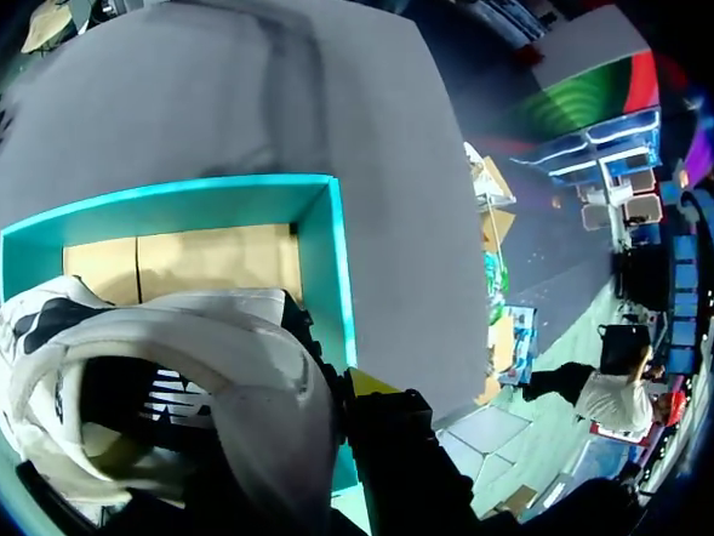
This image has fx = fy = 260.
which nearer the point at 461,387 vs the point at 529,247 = the point at 461,387
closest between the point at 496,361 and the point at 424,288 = the point at 424,288
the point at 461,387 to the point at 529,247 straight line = 187.0cm
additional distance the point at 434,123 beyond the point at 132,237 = 20.8cm
